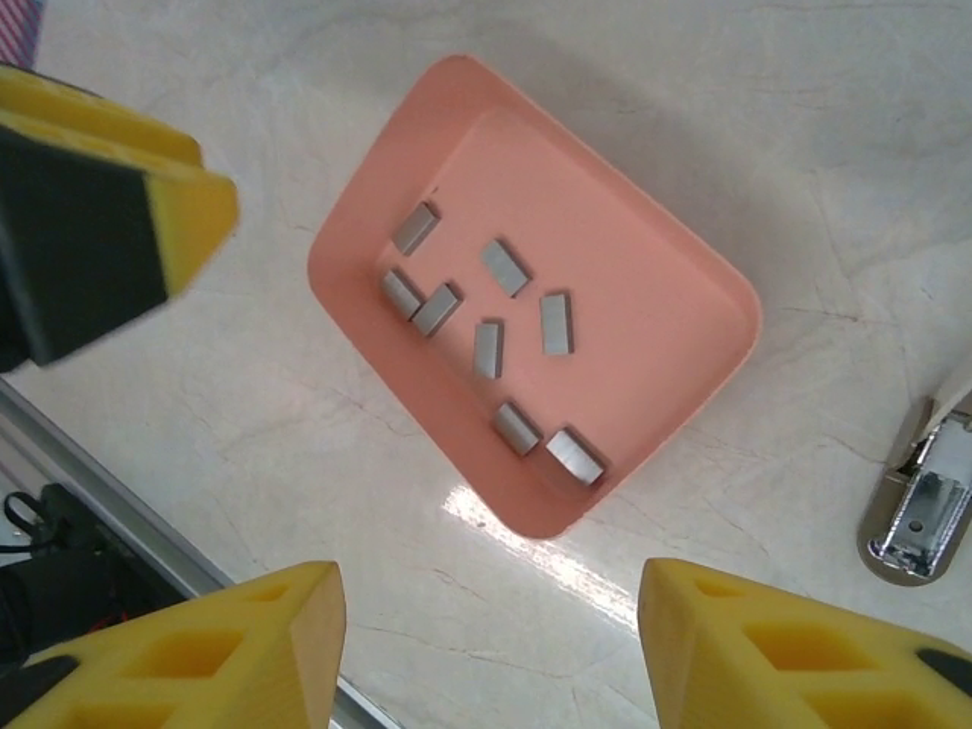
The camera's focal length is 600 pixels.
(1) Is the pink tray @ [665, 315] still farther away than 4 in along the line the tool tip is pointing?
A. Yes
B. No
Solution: A
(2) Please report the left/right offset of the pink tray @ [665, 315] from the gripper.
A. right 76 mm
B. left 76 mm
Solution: A
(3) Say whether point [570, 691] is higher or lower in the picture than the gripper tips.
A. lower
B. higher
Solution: A
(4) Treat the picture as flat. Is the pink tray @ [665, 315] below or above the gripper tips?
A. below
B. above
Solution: B
